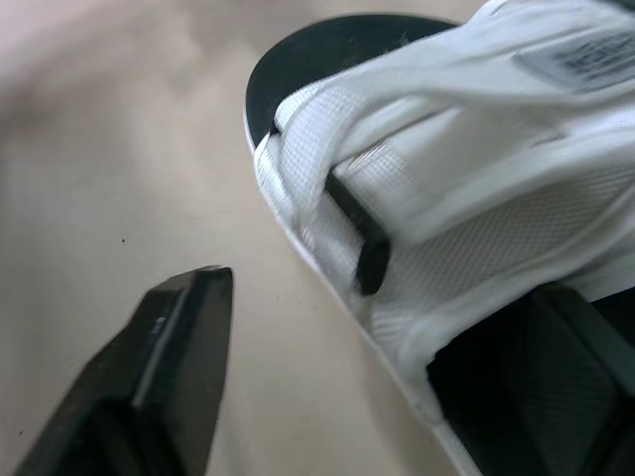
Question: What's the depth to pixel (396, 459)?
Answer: 8.9 centimeters

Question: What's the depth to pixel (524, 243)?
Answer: 7.6 centimeters

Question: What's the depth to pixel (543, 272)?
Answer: 7.5 centimeters

